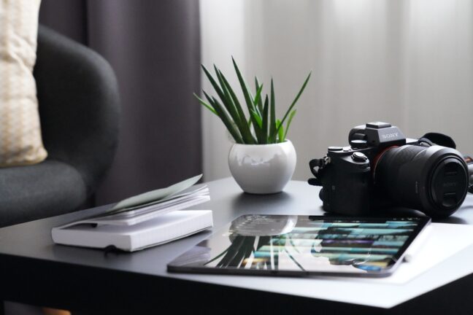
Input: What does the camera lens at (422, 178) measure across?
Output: About 7.2 cm, judging by the image.
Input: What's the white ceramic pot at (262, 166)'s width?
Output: Something like 8.4 cm.
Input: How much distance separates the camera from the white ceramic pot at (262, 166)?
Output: The depth is 133.7 cm.
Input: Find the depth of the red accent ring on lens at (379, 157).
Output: Maybe 123.2 cm.
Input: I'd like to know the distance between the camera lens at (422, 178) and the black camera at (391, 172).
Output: Roughly 4.8 cm.
